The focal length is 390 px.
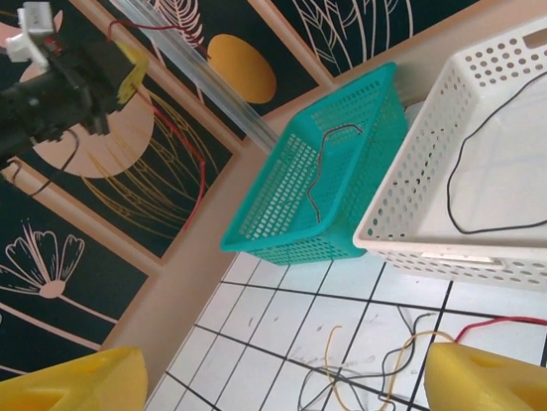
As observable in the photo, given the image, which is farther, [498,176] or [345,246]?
[345,246]

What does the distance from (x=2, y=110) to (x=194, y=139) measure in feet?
1.805

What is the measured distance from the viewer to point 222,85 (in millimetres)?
931

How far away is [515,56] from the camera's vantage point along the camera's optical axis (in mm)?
507

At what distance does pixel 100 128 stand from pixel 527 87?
540 mm

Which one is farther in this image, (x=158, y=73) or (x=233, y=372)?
(x=158, y=73)

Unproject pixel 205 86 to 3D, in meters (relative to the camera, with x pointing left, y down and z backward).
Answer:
(0.159, -0.277, -0.927)

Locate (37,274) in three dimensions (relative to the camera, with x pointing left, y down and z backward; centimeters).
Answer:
(42.6, 12.4, -69.8)

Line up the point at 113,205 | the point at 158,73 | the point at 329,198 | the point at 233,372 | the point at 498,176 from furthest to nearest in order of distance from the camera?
the point at 158,73, the point at 113,205, the point at 329,198, the point at 233,372, the point at 498,176

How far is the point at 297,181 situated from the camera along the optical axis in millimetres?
771

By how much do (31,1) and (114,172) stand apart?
0.344 m

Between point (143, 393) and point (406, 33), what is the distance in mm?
667

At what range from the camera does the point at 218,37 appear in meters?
0.829

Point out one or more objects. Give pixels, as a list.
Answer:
- loose black cable [448,192]

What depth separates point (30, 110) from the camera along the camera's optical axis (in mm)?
377

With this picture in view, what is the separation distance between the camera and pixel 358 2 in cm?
62.4

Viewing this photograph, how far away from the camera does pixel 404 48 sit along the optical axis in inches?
25.44

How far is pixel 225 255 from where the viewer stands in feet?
2.990
